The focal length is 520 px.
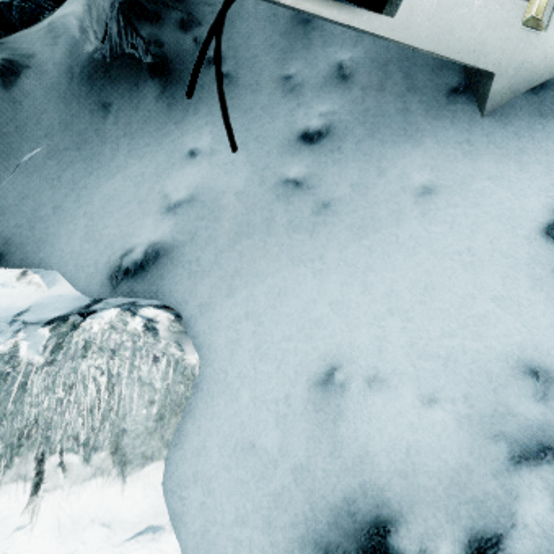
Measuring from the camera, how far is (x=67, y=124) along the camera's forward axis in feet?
8.86

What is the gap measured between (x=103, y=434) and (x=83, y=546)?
0.26 metres

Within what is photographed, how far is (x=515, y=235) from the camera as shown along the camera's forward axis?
1464 mm

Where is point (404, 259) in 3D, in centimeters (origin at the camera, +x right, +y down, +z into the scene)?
(39, -6, 158)

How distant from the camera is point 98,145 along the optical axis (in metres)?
2.56

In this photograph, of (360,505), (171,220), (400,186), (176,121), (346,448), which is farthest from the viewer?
(176,121)

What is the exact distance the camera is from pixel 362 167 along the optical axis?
1845 mm

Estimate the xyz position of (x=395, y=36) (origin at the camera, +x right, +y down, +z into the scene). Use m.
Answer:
(0.38, -0.76, 1.53)

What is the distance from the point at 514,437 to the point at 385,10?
1.28 m

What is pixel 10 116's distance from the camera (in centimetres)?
280

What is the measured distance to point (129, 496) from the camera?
1.47m

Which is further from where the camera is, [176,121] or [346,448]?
[176,121]

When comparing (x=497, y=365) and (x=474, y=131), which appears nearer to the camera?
(x=497, y=365)

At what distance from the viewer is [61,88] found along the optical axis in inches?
112

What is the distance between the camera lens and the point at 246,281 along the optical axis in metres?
1.79

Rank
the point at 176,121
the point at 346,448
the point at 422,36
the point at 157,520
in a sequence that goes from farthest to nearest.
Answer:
the point at 176,121 → the point at 422,36 → the point at 157,520 → the point at 346,448

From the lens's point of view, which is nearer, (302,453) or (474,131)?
(302,453)

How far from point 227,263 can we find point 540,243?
1.01m

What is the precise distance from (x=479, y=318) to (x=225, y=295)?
2.68 feet

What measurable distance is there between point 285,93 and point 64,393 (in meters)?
1.43

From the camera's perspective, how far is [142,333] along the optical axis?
167 centimetres

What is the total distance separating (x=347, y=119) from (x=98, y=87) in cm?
151

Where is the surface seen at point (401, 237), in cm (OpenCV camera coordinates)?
(40, -13, 163)
